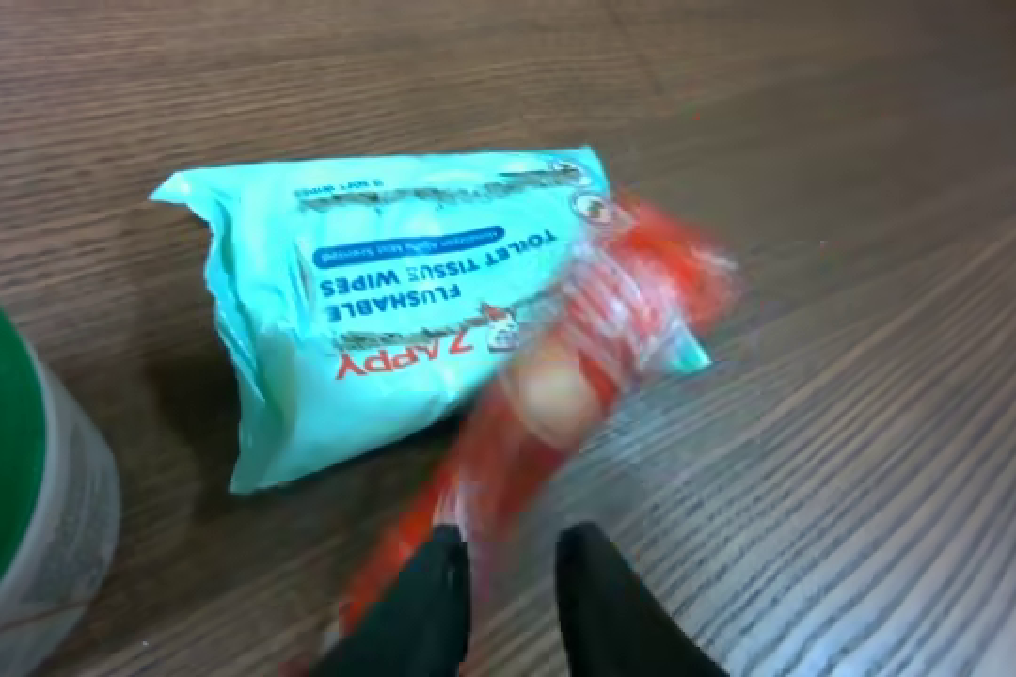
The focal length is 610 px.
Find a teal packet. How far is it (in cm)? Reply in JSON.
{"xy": [388, 260], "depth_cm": 14.7}
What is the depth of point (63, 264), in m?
0.144
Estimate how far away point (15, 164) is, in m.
0.149
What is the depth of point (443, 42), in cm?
22.2
